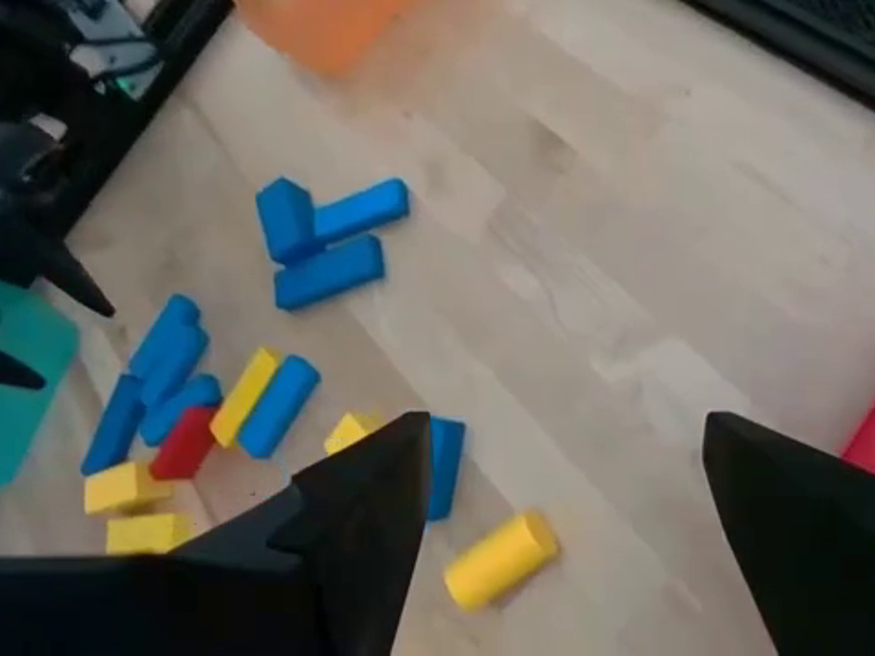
Would the yellow block at (514,549) need a longer hook than the long blue block at (123,412) to pull it in to the camera? no
Pulling a string tight with the yellow block at (514,549) as the anchor and the long blue block at (123,412) as the far end, which way does it stretch in the image, left or right? left
Name the side of the yellow block at (514,549) where the long blue block at (123,412) isn't, left or right. right
In a re-render with exponential distance fog, which would show weaker contrast, the long blue block at (123,412) or the yellow block at (514,549)? the long blue block
